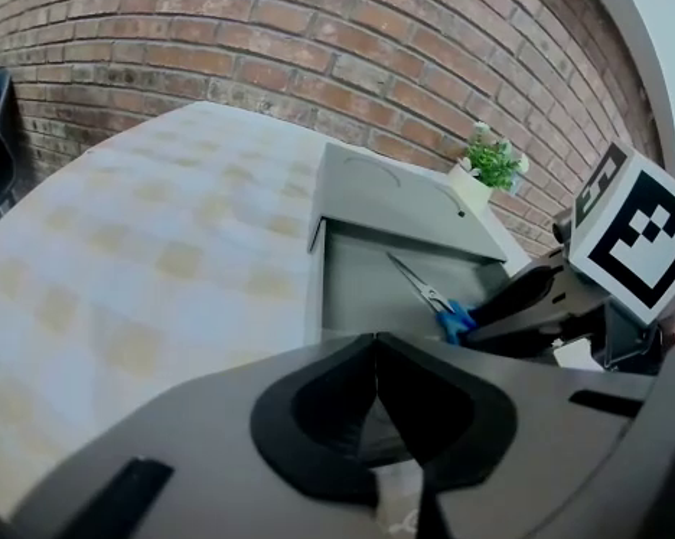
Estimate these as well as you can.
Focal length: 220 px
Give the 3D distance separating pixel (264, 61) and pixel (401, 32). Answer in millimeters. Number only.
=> 271
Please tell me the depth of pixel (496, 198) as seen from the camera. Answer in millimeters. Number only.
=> 524
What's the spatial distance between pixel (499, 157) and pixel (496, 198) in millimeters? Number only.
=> 246
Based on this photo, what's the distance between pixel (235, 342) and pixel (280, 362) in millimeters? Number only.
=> 67
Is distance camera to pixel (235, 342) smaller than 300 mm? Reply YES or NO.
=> YES
